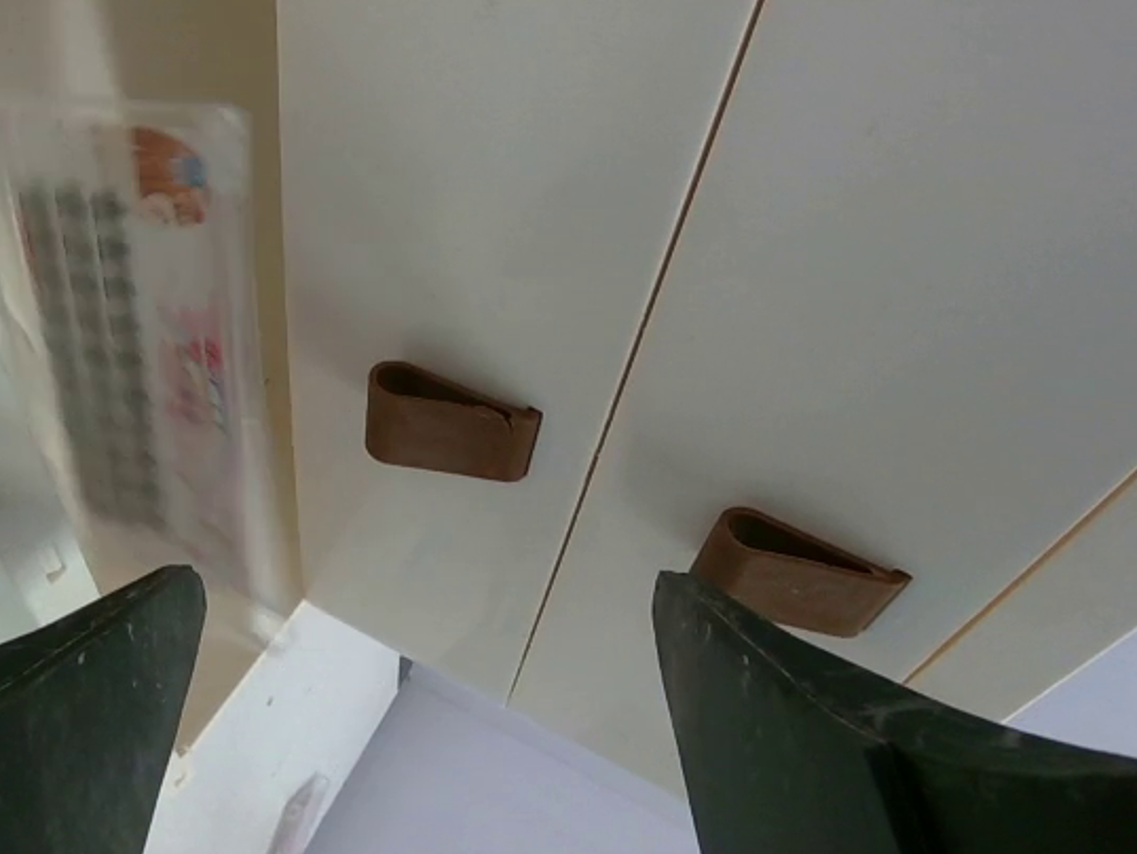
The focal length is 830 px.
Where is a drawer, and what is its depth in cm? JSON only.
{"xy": [888, 362], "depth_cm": 13.2}
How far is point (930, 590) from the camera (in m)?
0.158
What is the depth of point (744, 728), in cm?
10.1
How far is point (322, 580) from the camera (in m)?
0.270
